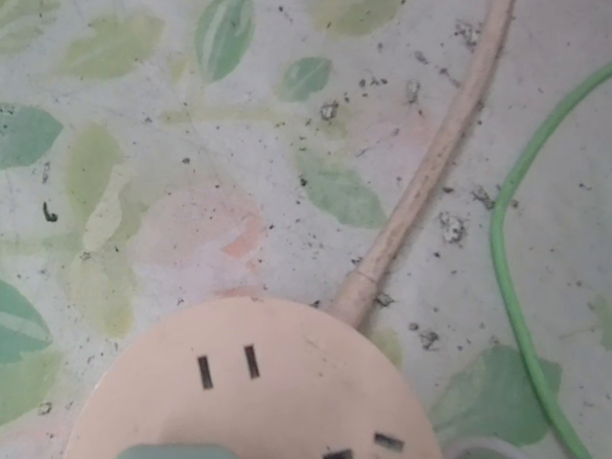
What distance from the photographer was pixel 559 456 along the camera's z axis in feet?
0.64

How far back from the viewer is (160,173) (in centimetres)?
17.9

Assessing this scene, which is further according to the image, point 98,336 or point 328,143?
point 328,143

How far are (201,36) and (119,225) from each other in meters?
0.07

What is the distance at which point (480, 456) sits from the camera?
0.615 ft

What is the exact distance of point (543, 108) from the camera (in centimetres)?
22.9

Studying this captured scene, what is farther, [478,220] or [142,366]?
[478,220]

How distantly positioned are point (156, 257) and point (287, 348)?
0.05 metres

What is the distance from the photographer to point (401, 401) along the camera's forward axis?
0.15 meters

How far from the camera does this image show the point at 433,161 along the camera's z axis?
210 mm

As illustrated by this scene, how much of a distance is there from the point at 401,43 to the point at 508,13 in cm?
4.5

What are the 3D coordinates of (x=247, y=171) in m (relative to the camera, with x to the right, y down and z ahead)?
(-0.021, -0.018, 0.188)

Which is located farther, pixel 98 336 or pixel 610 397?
pixel 610 397

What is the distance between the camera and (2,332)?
151mm

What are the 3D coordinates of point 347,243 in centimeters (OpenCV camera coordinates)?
(1.2, 0.5, 19.2)

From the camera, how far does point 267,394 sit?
0.470ft

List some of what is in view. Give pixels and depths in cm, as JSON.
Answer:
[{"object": "round pink socket", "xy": [345, 424], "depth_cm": 14.7}]

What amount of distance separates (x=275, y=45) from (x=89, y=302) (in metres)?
0.11
